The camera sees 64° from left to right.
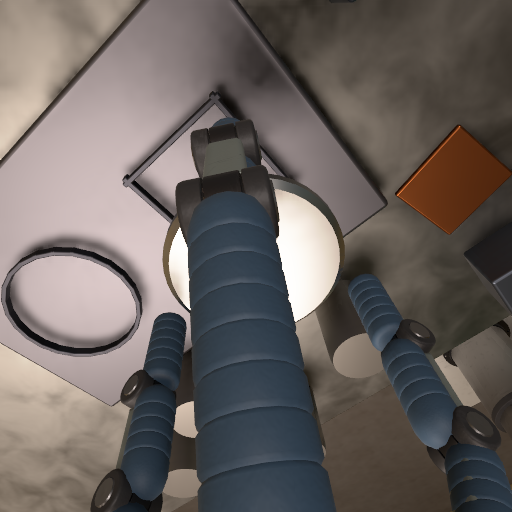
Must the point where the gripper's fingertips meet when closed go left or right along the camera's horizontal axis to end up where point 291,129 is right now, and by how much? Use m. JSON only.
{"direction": "right", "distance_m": 0.024}

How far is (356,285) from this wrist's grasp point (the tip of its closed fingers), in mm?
48

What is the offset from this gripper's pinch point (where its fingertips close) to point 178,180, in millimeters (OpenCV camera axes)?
(-58, -61, 126)

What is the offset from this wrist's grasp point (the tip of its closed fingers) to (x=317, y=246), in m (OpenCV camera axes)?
(0.026, -0.009, -0.001)

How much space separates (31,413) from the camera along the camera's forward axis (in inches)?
17.62

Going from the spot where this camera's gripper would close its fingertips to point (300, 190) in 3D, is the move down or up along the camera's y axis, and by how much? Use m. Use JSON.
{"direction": "up", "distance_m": 0.031}

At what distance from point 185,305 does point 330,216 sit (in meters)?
0.075

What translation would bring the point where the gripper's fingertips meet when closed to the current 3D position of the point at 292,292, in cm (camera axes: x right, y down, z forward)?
(1.6, 1.1, 1.0)

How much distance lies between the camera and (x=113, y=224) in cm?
31.6

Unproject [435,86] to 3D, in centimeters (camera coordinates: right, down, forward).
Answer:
(13.2, -12.4, 30.0)

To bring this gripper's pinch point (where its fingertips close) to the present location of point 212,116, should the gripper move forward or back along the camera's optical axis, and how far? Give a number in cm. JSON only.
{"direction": "forward", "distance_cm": 10.4}

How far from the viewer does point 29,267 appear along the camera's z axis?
0.330m

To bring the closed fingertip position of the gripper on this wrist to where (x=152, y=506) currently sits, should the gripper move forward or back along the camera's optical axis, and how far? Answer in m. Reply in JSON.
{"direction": "back", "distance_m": 0.046}

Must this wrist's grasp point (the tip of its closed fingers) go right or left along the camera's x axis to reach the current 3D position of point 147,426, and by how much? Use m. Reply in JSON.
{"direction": "left", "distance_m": 0.038}

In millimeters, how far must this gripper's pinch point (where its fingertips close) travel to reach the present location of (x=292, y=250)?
17

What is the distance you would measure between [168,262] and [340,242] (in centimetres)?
7.4

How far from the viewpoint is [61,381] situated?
42.6cm

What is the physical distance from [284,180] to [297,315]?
0.218 feet

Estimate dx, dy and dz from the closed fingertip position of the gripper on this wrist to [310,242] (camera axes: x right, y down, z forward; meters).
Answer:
(0.023, -0.011, -0.003)

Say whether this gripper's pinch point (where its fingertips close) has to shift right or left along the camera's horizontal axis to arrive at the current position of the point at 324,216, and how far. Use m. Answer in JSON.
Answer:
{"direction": "right", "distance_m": 0.027}
